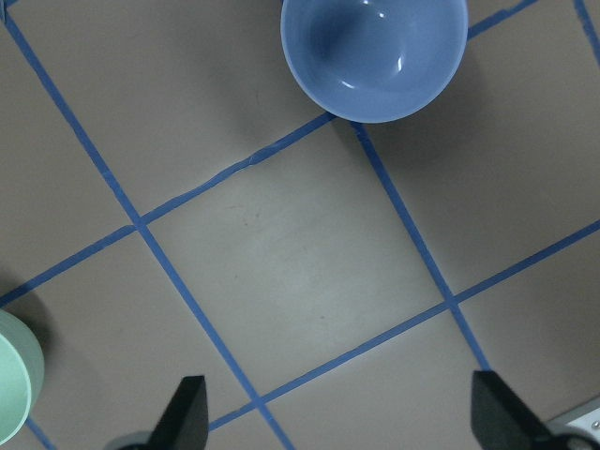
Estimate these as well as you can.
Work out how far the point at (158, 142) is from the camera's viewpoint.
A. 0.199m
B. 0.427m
B
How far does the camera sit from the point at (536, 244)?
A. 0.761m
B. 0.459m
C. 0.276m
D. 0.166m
B
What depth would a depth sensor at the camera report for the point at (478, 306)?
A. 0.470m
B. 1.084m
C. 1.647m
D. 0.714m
A
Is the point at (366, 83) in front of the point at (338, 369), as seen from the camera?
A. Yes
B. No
A
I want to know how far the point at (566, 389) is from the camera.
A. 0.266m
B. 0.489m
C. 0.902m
B
